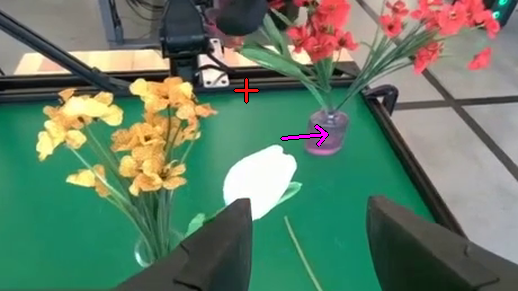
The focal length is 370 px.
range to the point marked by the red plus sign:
0.76 m.
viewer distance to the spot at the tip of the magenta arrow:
0.60 m.
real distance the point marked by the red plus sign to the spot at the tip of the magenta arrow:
0.23 m.
